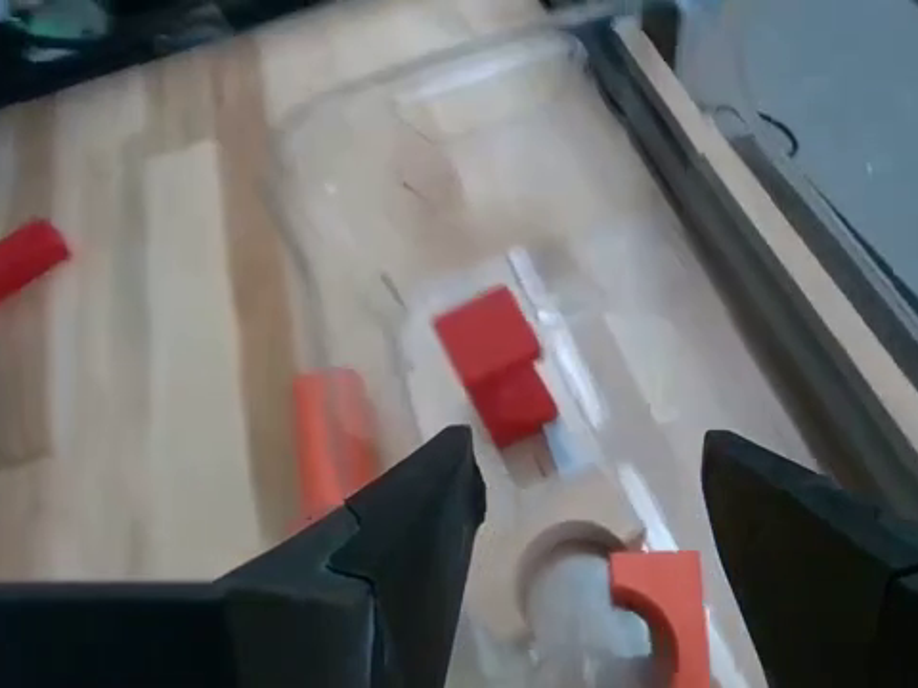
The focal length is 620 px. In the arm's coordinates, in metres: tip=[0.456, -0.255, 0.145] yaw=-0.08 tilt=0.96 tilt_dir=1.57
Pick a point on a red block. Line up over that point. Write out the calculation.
Red block: pixel (496, 364)
Going straight down, the gripper lands at: (602, 588)
Error right in the image ~ -0.031 m
Error up in the image ~ 0.065 m
Image right, in the arm's axes = (cos(yaw), sin(yaw)) = (cos(-0.08), sin(-0.08)) = (0.997, -0.080)
Image up, in the arm's axes = (-sin(yaw), cos(yaw)) = (0.080, 0.997)
Move = error right * image right + error up * image up = -0.031 * (0.997, -0.080) + 0.065 * (0.080, 0.997) = (-0.026, 0.067) m
Target = tip + move = (0.456, -0.255) + (-0.026, 0.067) = (0.430, -0.188) m
Distance to move = sqrt((-0.026)**2 + 0.067**2) = 0.072 m
Already lined up (within 0.02 m)? 0.072 >= 0.02, so no
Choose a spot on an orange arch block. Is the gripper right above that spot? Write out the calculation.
Orange arch block: pixel (666, 597)
Going straight down, the gripper lands at: (602, 588)
Error right in the image ~ 0.019 m
Error up in the image ~ -0.006 m
Image right, in the arm's axes = (cos(yaw), sin(yaw)) = (cos(-0.08), sin(-0.08)) = (0.997, -0.080)
Image up, in the arm's axes = (-sin(yaw), cos(yaw)) = (0.080, 0.997)
Move = error right * image right + error up * image up = 0.019 * (0.997, -0.080) + (-0.006) * (0.080, 0.997) = (0.018, -0.008) m
Target = tip + move = (0.456, -0.255) + (0.018, -0.008) = (0.474, -0.263) m
Distance to move = sqrt(0.018**2 + (-0.008)**2) = 0.01970 m
Lined up (within 0.02 m)? 0.01970 < 0.02, so yes
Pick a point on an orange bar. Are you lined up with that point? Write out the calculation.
Orange bar: pixel (329, 440)
Going straight down, the gripper lands at: (602, 588)
Error right in the image ~ -0.103 m
Error up in the image ~ 0.058 m
Image right, in the arm's axes = (cos(yaw), sin(yaw)) = (cos(-0.08), sin(-0.08)) = (0.997, -0.080)
Image up, in the arm's axes = (-sin(yaw), cos(yaw)) = (0.080, 0.997)
Move = error right * image right + error up * image up = -0.103 * (0.997, -0.080) + 0.058 * (0.080, 0.997) = (-0.098, 0.066) m
Target = tip + move = (0.456, -0.255) + (-0.098, 0.066) = (0.358, -0.189) m
Distance to move = sqrt((-0.098)**2 + 0.066**2) = 0.118 m
Lined up (within 0.02 m)? 0.118 >= 0.02, so no
